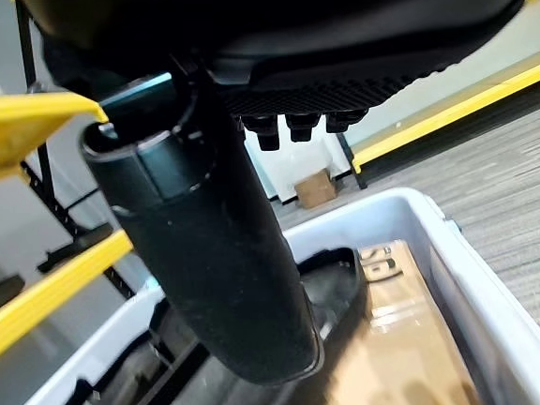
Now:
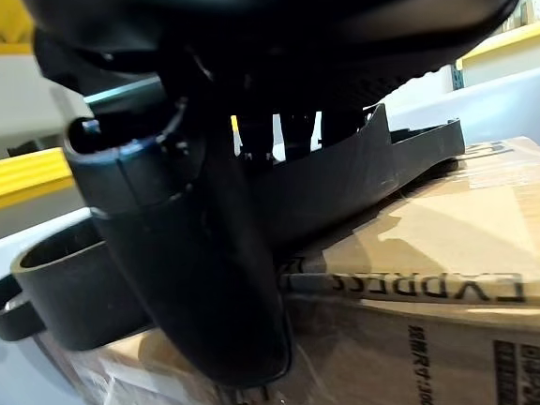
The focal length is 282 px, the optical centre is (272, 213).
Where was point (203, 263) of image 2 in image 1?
moved
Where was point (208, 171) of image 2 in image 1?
on the gripper
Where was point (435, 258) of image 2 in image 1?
out of view
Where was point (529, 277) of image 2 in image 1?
out of view
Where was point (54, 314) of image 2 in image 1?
out of view
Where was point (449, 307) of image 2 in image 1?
out of view
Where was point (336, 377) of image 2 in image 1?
out of view
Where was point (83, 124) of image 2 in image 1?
on the gripper
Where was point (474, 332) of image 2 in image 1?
out of view
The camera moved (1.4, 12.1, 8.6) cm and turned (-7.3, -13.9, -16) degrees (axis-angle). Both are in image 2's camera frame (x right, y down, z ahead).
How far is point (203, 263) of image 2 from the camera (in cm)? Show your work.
Same point in image 1: it moved, so can't triangulate
Depth ~ 6.7 cm
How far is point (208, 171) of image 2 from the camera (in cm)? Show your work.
Same point in image 1: it moves with the camera, so can't triangulate
Depth ~ 6.2 cm
